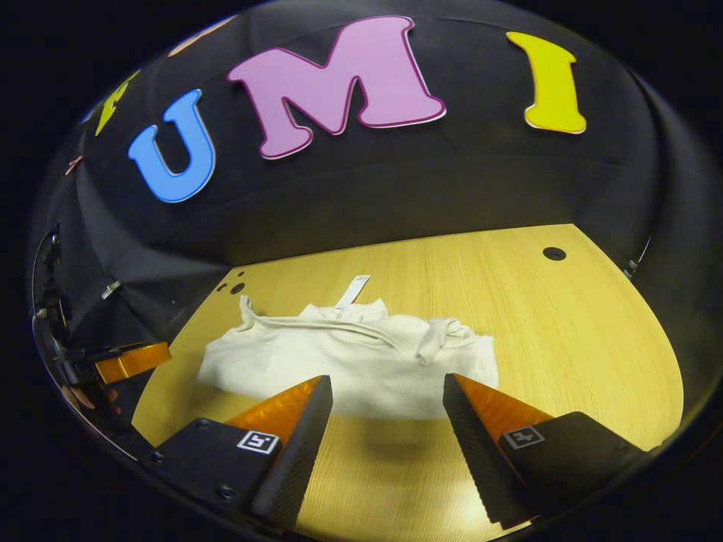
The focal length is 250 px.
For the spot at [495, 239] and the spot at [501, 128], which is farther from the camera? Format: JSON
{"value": "spot at [495, 239]"}
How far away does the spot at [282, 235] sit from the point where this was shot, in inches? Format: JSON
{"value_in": 24.5}
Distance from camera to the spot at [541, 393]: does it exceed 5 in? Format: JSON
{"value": true}
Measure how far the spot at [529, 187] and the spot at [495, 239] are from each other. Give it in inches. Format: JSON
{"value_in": 7.0}
